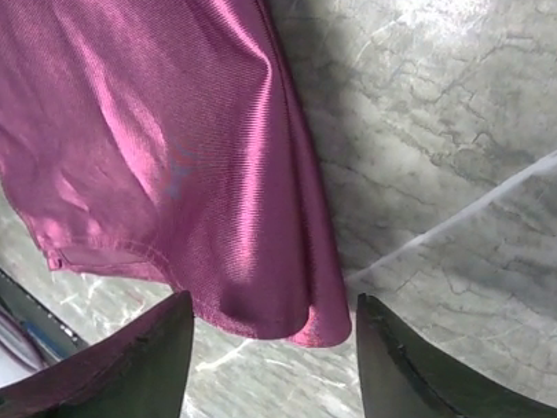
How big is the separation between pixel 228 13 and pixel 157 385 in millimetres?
88

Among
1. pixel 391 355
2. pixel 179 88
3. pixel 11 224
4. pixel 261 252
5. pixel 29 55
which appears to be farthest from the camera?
pixel 11 224

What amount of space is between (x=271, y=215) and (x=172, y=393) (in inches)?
2.21

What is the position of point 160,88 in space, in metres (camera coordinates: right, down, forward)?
(-0.040, -0.040, 0.186)

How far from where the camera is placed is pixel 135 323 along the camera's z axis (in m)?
0.12

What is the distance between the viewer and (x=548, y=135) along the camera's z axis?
0.387ft

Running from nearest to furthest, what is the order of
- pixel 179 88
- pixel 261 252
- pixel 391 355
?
pixel 391 355 < pixel 261 252 < pixel 179 88

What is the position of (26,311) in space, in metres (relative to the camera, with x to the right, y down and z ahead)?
(-0.224, 0.091, 0.479)

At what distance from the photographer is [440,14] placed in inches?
4.67

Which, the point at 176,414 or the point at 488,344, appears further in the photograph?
the point at 488,344

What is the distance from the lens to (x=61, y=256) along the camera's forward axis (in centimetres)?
31.8

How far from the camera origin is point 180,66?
0.17m

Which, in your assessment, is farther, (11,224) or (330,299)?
(11,224)

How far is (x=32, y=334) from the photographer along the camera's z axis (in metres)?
0.51

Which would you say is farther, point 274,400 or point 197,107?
point 274,400

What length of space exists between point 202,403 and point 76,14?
244 millimetres

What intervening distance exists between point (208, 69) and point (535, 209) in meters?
0.10

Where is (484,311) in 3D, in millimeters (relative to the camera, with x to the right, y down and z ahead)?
(60, 30, 155)

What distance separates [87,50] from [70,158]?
0.07 m

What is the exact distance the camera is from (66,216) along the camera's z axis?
292 mm

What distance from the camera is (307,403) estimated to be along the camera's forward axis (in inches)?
10.01

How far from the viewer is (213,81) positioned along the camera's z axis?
0.531ft
